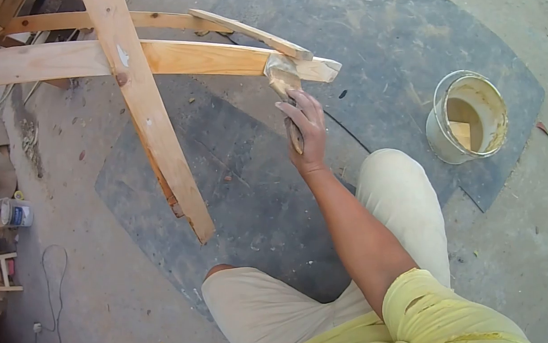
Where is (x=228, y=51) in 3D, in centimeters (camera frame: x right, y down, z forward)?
(-7.1, -19.9, 42.8)

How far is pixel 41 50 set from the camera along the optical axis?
23.8cm

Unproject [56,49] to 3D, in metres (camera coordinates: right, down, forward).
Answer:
(-0.275, -0.159, 0.253)

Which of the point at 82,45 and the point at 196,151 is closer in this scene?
the point at 82,45

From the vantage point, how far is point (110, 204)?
1.01 meters

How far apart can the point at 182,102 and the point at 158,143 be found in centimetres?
59.1

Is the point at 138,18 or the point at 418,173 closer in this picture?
the point at 418,173

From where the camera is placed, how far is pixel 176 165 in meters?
0.46

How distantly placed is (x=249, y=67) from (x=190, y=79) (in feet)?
1.86

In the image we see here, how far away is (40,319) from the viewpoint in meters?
1.28

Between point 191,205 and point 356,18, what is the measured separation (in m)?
0.75

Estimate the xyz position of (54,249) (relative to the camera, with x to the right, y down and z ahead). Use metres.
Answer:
(-1.174, 0.457, 1.127)

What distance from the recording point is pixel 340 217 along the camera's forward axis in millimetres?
423

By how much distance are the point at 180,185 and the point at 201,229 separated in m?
0.15

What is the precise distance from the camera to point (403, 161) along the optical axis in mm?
488

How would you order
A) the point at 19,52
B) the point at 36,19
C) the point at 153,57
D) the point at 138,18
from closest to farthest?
1. the point at 19,52
2. the point at 153,57
3. the point at 36,19
4. the point at 138,18

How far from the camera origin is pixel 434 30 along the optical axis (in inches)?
27.32

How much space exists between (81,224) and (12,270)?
1388mm

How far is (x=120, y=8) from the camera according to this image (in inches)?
10.14

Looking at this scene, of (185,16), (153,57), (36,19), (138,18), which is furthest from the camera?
(185,16)

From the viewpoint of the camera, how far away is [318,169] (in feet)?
1.57

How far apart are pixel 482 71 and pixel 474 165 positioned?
285 millimetres

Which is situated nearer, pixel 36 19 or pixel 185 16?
pixel 36 19
